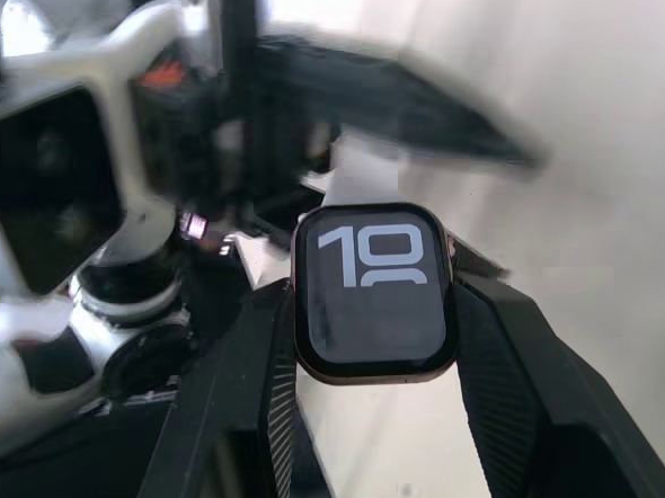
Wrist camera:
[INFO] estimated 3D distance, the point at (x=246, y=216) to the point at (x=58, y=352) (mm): 210
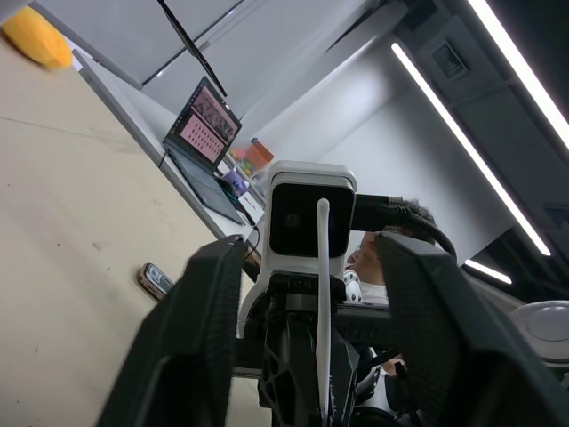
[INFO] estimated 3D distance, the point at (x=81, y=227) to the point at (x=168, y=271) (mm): 118
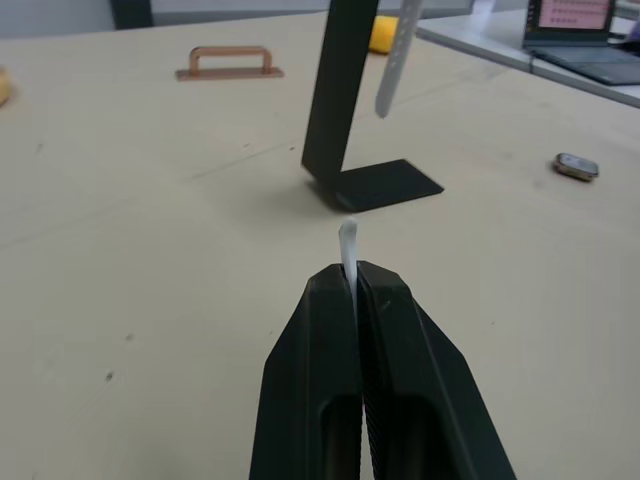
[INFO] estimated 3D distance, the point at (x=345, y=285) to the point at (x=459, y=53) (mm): 820
